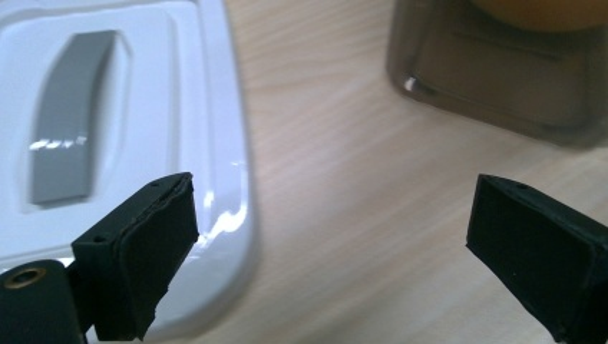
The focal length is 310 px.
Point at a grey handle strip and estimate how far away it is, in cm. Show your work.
Position in the image: (59, 146)
Edge pixels: (40, 112), (92, 120)
Span in the image = √((92 − 40)² + (120 − 112)²) = 53 px
True span ≈ 2.7 cm
Distance = focal length × true span / span in the image = 310 × 2.7 / 53 = 15.8 cm
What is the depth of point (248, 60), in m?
0.20
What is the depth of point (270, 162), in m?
0.17
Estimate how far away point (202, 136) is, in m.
0.17
